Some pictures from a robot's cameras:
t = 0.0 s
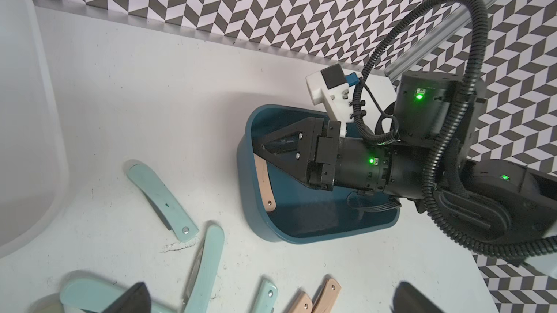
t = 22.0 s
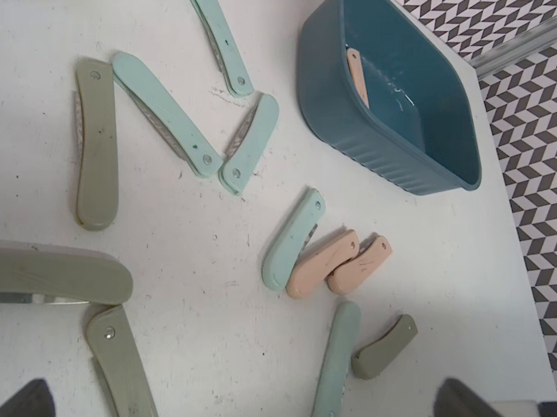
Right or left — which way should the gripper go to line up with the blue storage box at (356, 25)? right
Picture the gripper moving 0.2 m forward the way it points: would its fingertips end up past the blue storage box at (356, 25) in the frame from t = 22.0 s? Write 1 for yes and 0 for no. 0
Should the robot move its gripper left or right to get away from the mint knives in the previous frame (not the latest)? right
